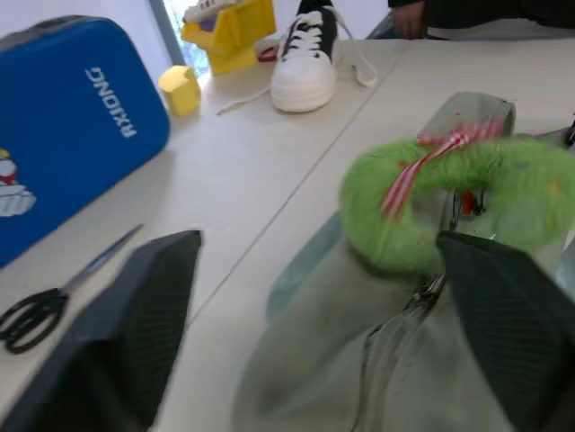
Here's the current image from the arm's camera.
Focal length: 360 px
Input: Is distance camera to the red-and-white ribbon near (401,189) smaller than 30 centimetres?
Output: Yes
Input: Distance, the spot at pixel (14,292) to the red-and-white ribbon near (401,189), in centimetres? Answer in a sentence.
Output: The estimated distance from the red-and-white ribbon near (401,189) to the spot at pixel (14,292) is 41.1 centimetres.
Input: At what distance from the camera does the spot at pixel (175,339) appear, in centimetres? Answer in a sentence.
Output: The spot at pixel (175,339) appears at a camera distance of 7.9 centimetres.
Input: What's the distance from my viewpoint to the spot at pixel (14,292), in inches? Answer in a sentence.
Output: The estimated depth of the spot at pixel (14,292) from the camera is 14.4 inches.
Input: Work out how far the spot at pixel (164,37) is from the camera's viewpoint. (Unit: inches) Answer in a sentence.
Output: From where the picture was taken, the spot at pixel (164,37) is about 38.1 inches away.
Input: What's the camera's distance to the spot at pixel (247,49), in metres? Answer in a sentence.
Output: The estimated depth of the spot at pixel (247,49) from the camera is 0.694 metres.
